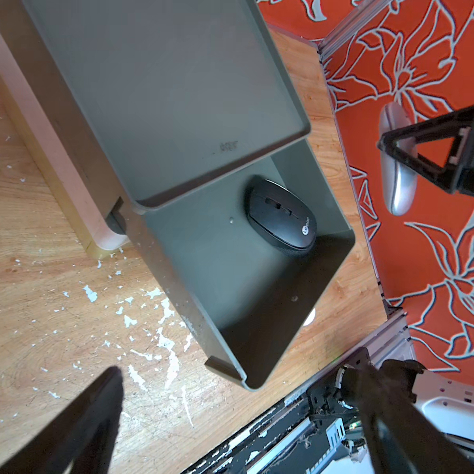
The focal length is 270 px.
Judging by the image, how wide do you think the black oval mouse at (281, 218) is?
5.9 centimetres.

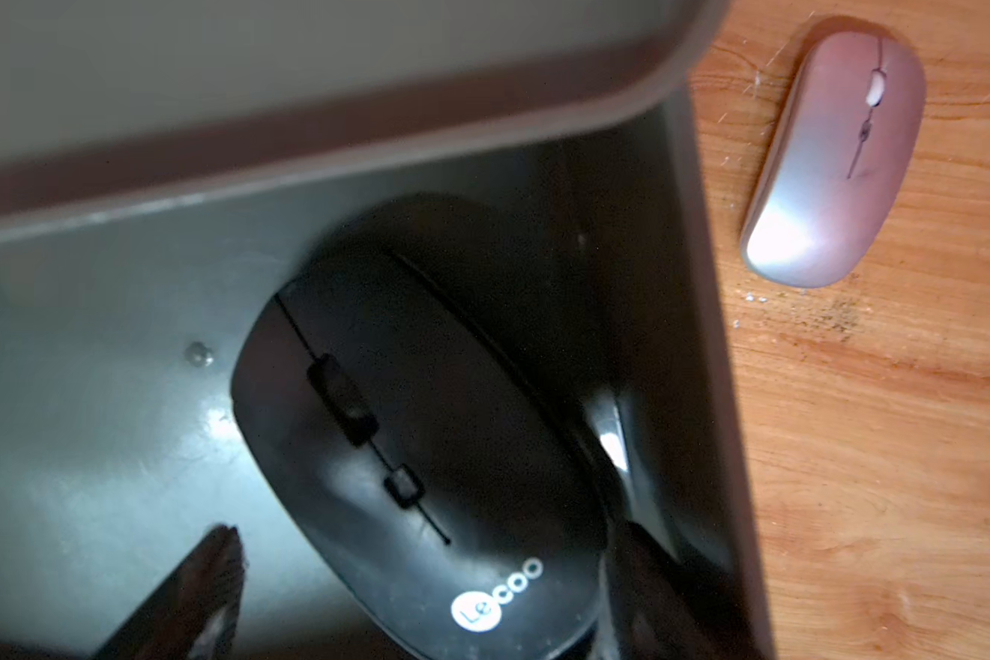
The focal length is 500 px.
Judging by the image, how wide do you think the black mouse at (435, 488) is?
5.2 centimetres.

